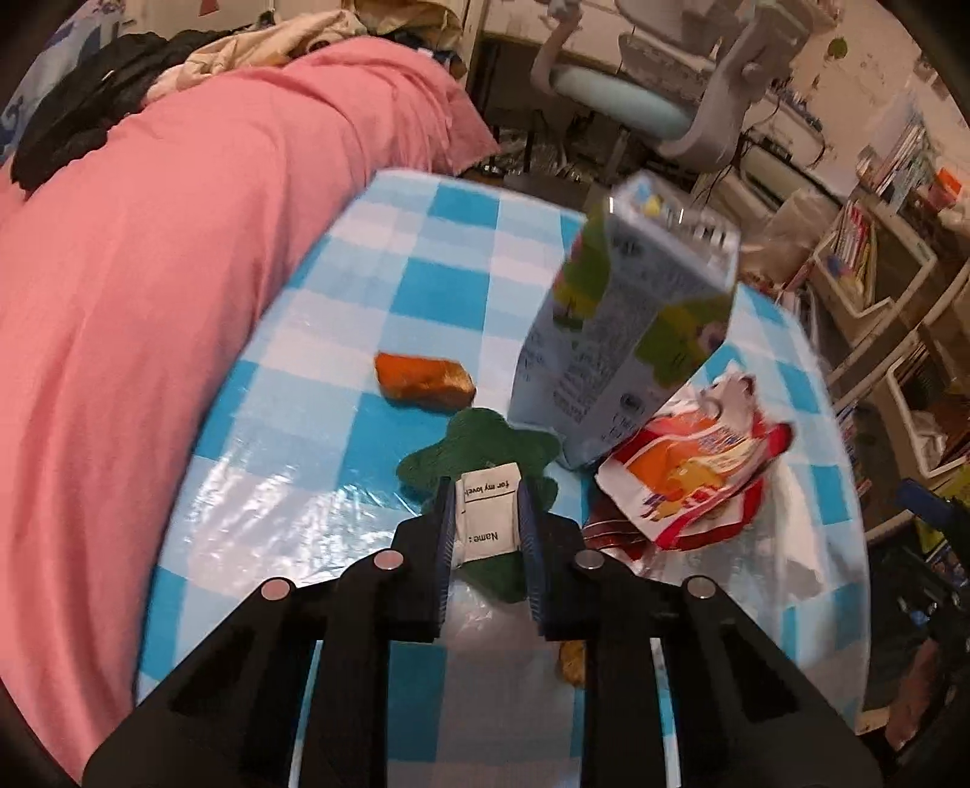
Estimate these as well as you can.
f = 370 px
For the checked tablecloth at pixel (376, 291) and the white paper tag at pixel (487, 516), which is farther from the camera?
The checked tablecloth.
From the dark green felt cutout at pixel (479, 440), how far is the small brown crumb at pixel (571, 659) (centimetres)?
9.6 centimetres.
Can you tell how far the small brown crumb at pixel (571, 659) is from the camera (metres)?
0.116 metres.
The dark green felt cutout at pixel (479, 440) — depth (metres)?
0.135 metres.
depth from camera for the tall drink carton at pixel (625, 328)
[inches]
4.5 inches.
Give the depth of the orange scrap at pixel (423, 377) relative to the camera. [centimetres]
16.3 centimetres.
